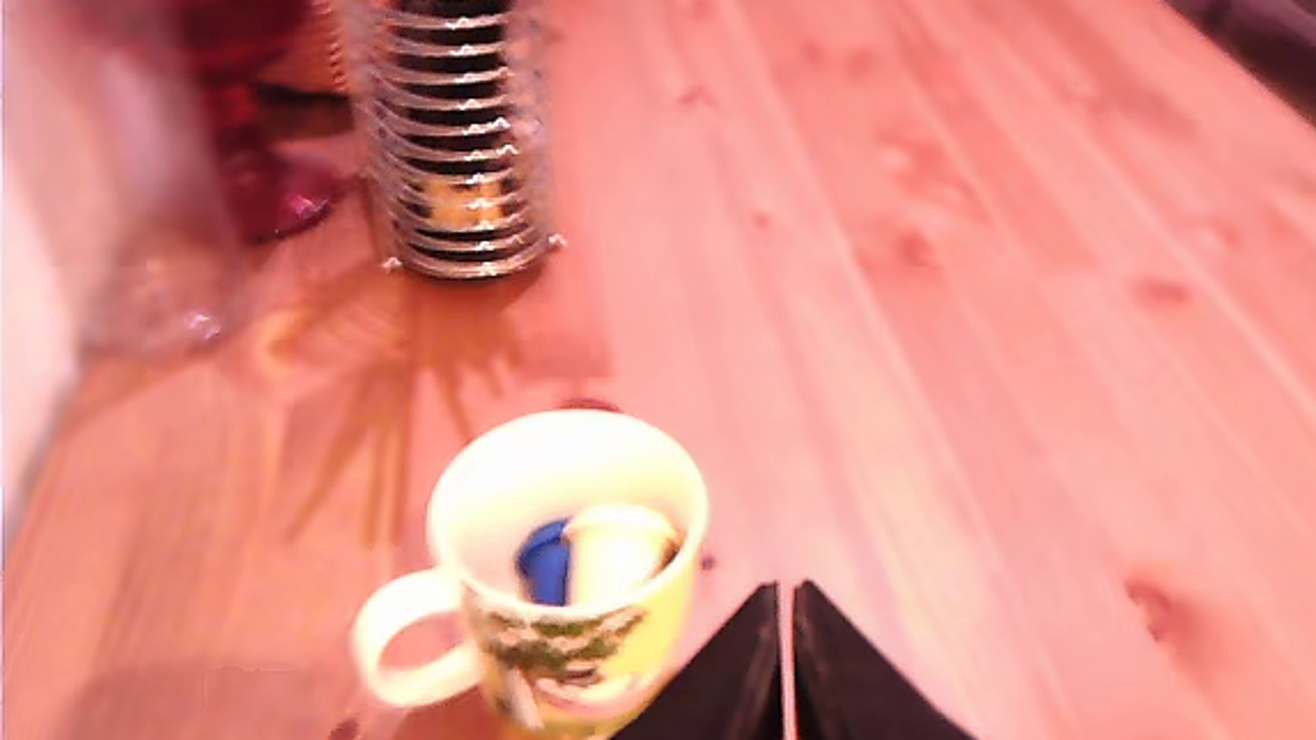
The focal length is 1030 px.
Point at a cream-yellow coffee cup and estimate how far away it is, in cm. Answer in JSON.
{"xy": [575, 674], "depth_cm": 30.7}
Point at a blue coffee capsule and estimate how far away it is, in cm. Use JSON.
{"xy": [543, 561], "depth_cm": 34.7}
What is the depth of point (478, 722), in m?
0.346
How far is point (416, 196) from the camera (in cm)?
48.8
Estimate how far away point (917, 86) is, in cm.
73.9
